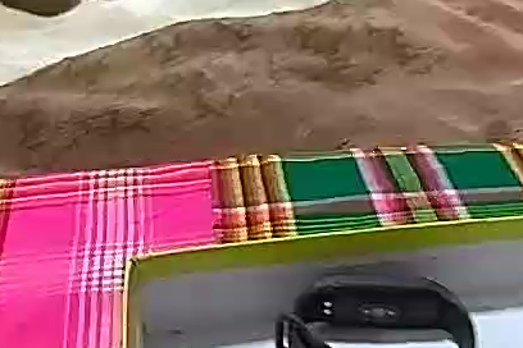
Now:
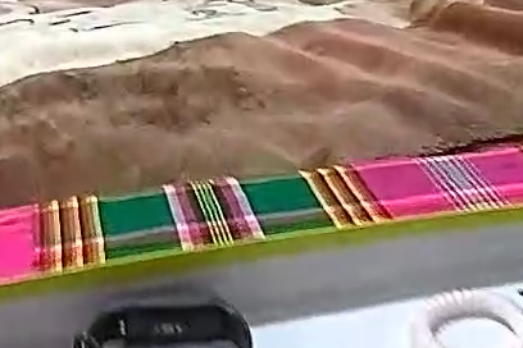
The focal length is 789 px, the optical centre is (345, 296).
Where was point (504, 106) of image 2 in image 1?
out of view
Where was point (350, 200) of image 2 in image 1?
out of view
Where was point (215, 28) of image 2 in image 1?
out of view
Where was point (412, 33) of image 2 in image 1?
out of view
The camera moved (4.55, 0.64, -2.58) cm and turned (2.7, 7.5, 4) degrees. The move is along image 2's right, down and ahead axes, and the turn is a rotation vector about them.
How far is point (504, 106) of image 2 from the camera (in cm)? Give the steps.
In image 1: out of view, so can't triangulate
Estimated depth ~ 69.6 cm
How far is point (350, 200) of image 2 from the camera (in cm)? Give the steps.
In image 1: out of view, so can't triangulate
Estimated depth ~ 41.7 cm
